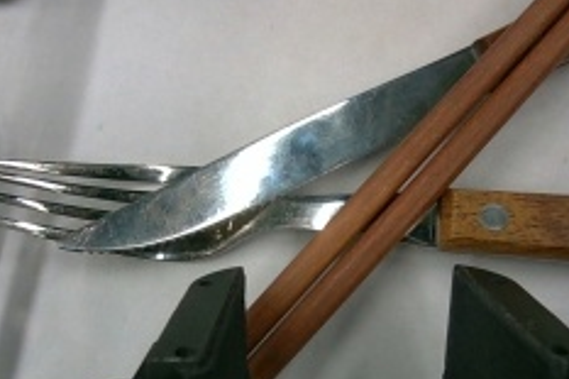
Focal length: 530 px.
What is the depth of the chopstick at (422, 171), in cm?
10.8
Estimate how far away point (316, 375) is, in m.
0.122
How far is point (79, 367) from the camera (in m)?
0.130
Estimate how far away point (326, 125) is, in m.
0.123
